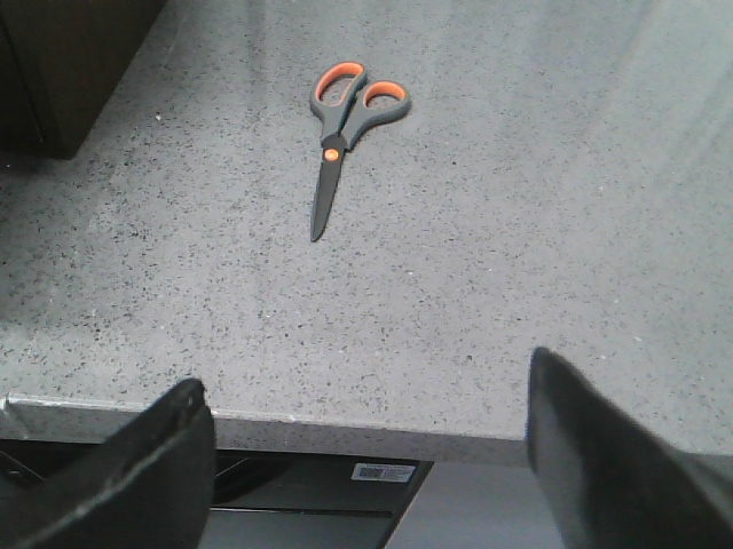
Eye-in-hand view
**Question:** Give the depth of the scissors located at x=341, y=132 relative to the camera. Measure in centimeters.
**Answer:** Somewhere near 42.4 centimeters.

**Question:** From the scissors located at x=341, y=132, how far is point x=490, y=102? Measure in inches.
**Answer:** 5.8 inches or so.

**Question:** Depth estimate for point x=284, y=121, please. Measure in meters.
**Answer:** Roughly 0.435 meters from the viewpoint.

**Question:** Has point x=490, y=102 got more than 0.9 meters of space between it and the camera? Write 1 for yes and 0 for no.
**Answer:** 0

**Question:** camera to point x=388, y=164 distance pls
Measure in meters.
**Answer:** Its depth is about 0.419 meters.

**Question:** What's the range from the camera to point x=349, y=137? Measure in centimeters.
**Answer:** Approximately 42.0 centimeters.

